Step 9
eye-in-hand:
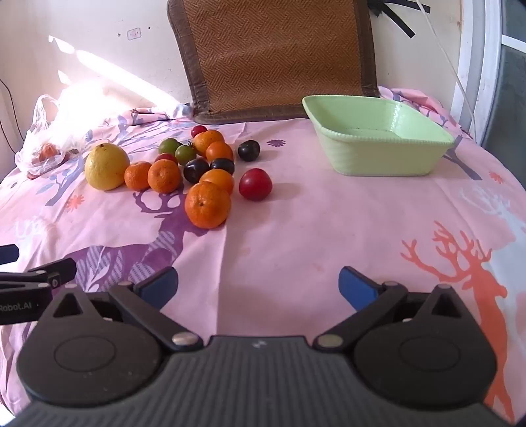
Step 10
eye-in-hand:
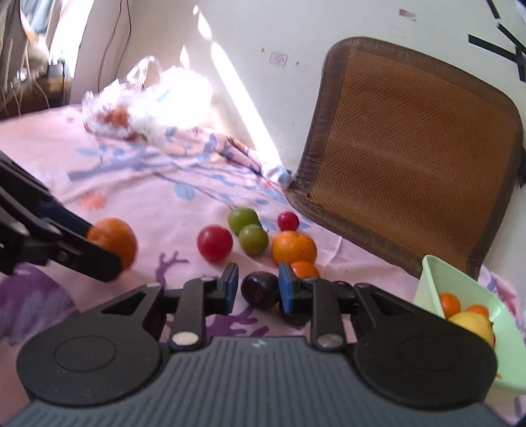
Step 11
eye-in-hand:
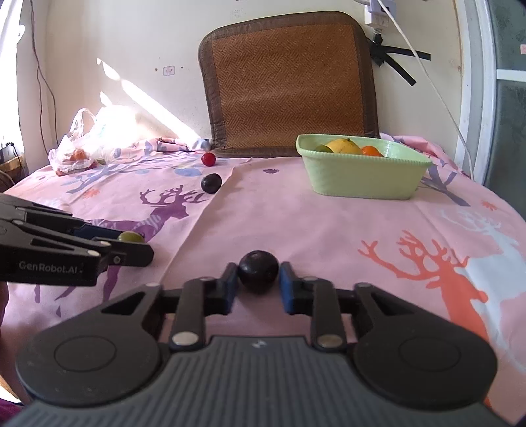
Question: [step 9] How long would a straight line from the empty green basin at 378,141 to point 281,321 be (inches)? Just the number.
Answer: 7.0

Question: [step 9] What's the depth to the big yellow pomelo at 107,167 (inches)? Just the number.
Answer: 10.0

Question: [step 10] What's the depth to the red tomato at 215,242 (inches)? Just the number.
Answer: 7.4

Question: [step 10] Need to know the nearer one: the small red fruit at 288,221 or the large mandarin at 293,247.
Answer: large mandarin

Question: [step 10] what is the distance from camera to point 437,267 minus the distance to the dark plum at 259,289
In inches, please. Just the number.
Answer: 2.6

